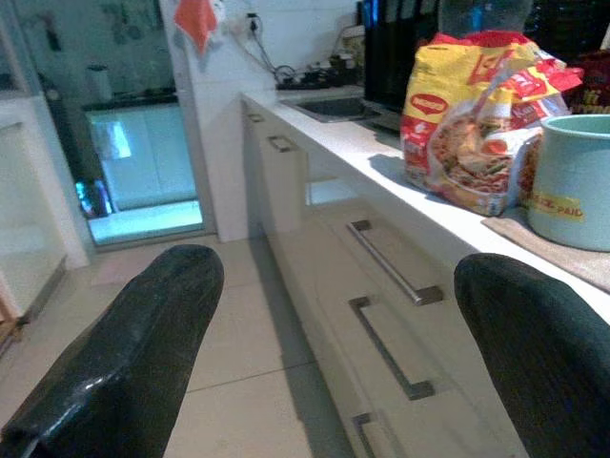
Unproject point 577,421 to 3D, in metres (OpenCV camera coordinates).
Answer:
(0.042, 0.030, 0.061)

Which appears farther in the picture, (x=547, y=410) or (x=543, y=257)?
(x=543, y=257)

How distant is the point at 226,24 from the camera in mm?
1418

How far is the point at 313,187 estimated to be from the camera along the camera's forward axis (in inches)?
29.49

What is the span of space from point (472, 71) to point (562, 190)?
13.7 centimetres

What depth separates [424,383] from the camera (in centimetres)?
43.3

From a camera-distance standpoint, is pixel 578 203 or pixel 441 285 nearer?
pixel 578 203

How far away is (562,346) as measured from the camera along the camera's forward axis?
64 millimetres

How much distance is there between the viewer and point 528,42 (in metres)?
0.31

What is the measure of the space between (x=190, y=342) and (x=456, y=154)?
0.31 meters

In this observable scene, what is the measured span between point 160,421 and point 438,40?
40.7cm

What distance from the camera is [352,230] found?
1.829 feet

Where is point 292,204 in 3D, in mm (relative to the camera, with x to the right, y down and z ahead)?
(-44, -62, 970)

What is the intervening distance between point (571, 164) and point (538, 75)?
0.09 meters

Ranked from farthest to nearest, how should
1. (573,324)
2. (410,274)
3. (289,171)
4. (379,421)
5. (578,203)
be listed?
(289,171) → (379,421) → (410,274) → (578,203) → (573,324)

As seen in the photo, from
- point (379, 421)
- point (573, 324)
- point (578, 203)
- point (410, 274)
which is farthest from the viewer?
point (379, 421)

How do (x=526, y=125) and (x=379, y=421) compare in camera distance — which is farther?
(x=379, y=421)

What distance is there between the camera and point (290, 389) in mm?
1067

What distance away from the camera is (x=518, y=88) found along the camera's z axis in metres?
0.30

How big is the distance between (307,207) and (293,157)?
123mm

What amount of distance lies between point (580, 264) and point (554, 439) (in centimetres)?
23.3

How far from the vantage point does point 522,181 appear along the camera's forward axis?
0.31m

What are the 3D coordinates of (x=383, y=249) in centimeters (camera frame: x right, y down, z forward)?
(8.9, 2.4, 46.6)
